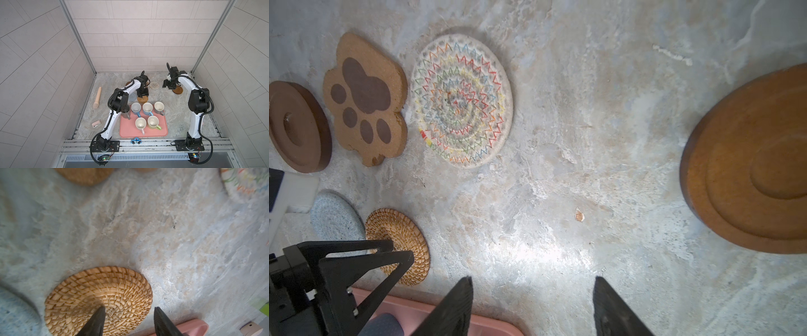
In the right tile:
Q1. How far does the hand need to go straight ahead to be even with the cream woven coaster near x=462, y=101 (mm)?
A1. ~122 mm.

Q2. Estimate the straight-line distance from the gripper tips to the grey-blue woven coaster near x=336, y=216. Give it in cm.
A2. ~32.8 cm.

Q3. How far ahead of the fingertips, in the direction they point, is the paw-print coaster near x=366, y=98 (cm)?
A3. ~15.9 cm.

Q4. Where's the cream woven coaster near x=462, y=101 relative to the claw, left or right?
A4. Left.

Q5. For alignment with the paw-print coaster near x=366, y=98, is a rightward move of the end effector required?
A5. No.

